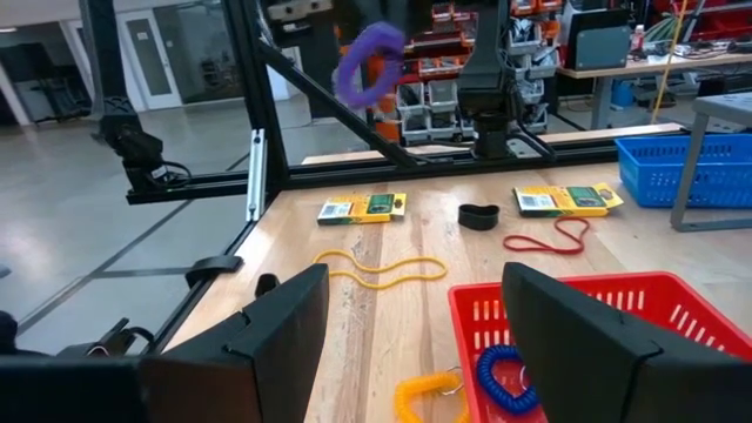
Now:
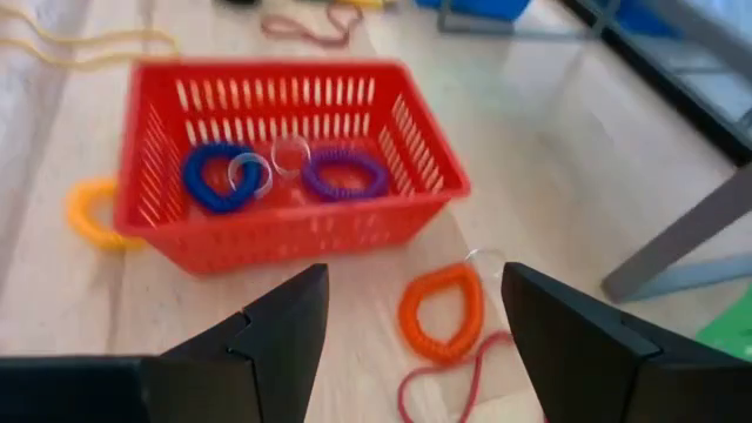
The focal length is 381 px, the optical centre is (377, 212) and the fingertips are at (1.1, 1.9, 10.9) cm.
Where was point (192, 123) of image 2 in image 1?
[479, 331]
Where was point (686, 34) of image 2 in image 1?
out of view
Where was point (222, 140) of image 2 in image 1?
[502, 344]
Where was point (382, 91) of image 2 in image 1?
[653, 297]
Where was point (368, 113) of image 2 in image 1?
[639, 316]
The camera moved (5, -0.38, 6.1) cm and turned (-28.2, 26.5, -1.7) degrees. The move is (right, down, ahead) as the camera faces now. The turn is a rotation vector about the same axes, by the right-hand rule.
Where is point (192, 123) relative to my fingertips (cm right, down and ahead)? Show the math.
Match in image 1: (479, 331)
Lens distortion: small
With the camera's turn undone = (479, 331) rotated by (28.2, -26.5, 1.7) degrees = (295, 135)
Shift in x = 295 − 192 = 103 px
Pixels from centre = 295 − 377 = -82 px
Depth = (focal length × move right − pixels from centre × move ahead) ÷ shift = (381 × 5 − (-82) × 6.1) ÷ 103 = (1905 − (-500.2)) ÷ 103 = 2405.2 ÷ 103 = 23.4 cm
Right of the camera ≈ -11.5 cm
Down from the camera ≈ -5.5 cm
Offset = (right, down, depth) − fingertips = (-11.5, -5.5, 23.4) − (1.1, 1.9, 10.9) = (-12.6, -7.4, 12.5) cm
If I closed now, would that point be between the fingertips? no
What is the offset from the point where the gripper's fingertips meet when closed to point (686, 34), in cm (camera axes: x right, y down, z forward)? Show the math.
Match in image 1: out of view, so can't triangulate
Estimated depth ≈ 17.0 cm
Right of the camera ≈ 14.0 cm
Down from the camera ≈ -8.1 cm
Offset = (right, down, depth) − fingertips = (14.0, -8.1, 17.0) − (1.1, 1.9, 10.9) = (12.9, -10.0, 6.1) cm
If I closed now, would that point be between the fingertips? no
